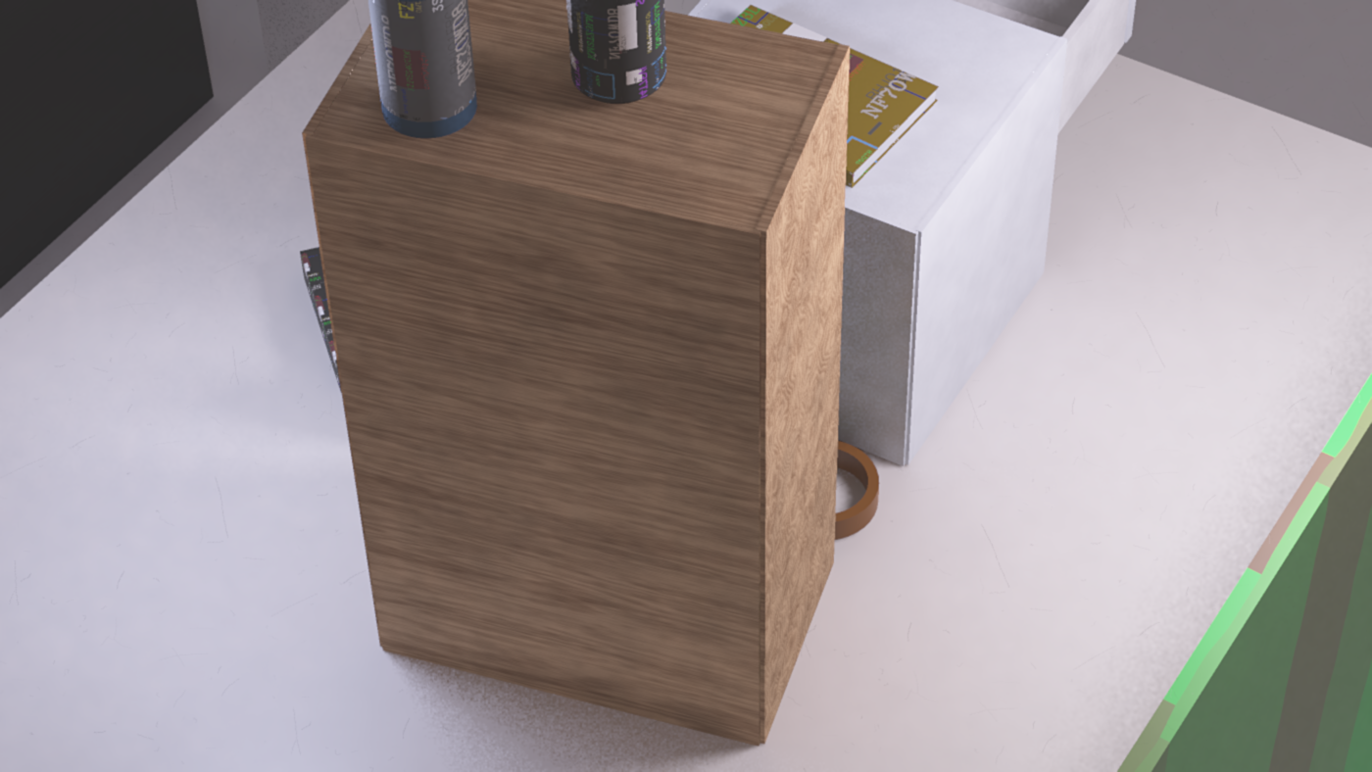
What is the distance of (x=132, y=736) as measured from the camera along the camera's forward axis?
91.62 inches

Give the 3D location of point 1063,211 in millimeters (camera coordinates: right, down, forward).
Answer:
(356, -165, 2729)

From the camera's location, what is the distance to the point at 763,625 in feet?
7.222

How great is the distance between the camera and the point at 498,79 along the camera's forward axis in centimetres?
201.1

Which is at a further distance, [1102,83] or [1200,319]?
[1102,83]

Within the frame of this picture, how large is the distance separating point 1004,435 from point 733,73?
2.081ft

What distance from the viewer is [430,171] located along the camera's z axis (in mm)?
1957

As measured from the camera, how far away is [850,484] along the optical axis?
8.197 feet

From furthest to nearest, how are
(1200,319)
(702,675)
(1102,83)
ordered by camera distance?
(1102,83) > (1200,319) > (702,675)

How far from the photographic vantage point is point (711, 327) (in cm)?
197.8

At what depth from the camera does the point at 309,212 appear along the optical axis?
2746 mm

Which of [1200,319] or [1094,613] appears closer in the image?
[1094,613]

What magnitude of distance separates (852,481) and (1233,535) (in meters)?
0.326

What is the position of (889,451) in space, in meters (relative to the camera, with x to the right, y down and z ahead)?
(0.176, 0.056, 2.505)

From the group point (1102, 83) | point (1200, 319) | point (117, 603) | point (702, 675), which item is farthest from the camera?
point (1102, 83)

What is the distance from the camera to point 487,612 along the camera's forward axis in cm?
229.8

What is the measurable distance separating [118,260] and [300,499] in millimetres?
359

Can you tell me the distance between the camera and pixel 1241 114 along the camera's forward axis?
2.818 meters

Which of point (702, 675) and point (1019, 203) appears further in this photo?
point (1019, 203)

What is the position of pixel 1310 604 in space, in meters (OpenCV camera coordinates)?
(0.489, 0.172, 2.269)

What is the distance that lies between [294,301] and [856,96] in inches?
23.22

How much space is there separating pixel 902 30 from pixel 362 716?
2.423 feet

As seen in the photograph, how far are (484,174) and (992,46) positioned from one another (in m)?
0.669
